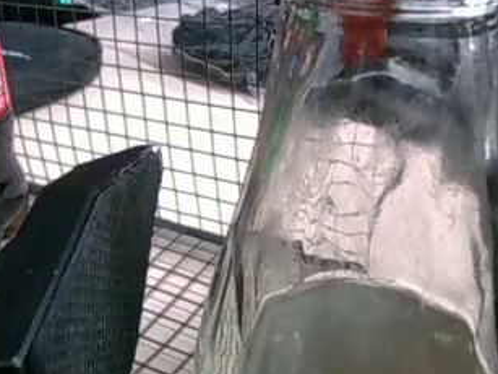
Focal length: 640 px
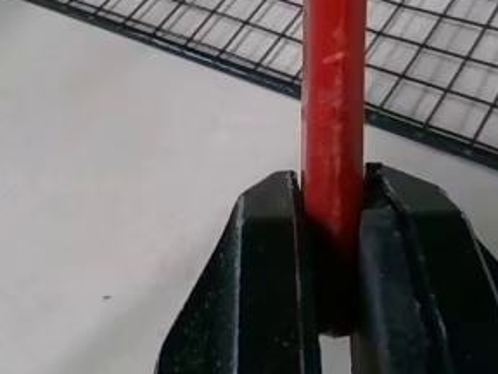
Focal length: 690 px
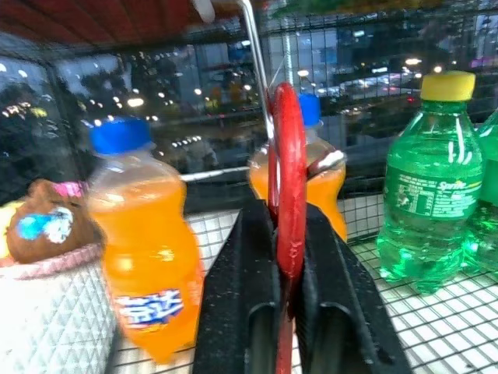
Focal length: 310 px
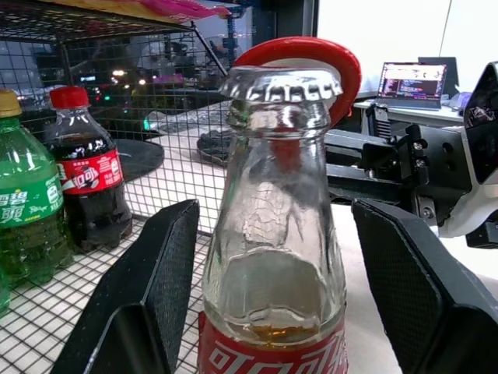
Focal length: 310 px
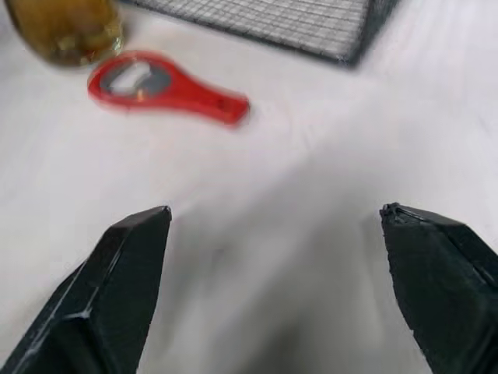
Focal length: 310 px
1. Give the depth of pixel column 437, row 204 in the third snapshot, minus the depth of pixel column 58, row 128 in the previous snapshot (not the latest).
-2.0 in
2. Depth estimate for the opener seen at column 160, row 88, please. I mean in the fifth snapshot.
approx. 6.3 in
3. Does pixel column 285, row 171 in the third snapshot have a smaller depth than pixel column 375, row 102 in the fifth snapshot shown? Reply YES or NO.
YES
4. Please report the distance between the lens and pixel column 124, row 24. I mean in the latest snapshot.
approx. 7.8 in
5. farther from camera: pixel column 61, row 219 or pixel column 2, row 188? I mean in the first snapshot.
pixel column 2, row 188
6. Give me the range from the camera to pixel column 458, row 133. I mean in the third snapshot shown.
approx. 8.4 in
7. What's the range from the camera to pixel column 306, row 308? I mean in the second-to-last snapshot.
approx. 3.3 in
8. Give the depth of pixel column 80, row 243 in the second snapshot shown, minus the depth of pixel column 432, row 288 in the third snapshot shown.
-3.0 in
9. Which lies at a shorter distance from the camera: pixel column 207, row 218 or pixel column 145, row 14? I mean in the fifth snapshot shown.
pixel column 207, row 218
